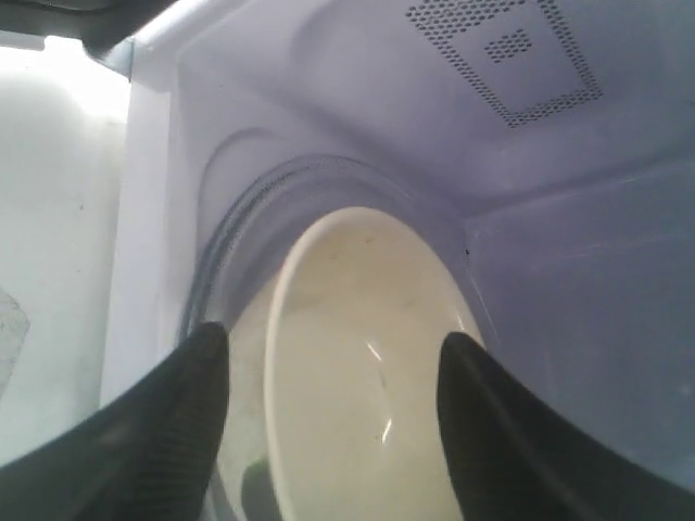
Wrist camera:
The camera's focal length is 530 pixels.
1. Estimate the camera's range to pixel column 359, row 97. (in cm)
Depth: 27.5 cm.
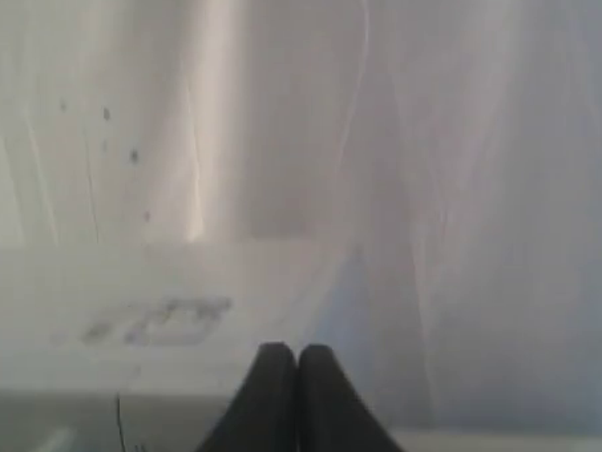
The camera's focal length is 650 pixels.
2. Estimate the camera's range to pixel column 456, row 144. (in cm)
Depth: 66.2 cm.
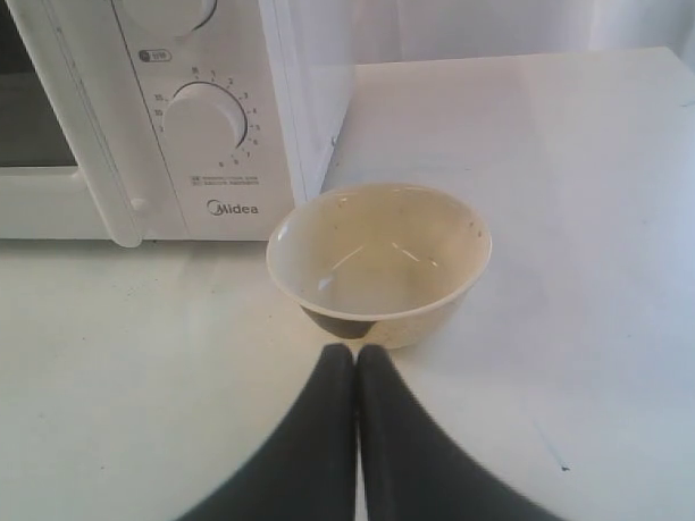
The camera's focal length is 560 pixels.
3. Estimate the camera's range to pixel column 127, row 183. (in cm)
Depth: 37.9 cm.
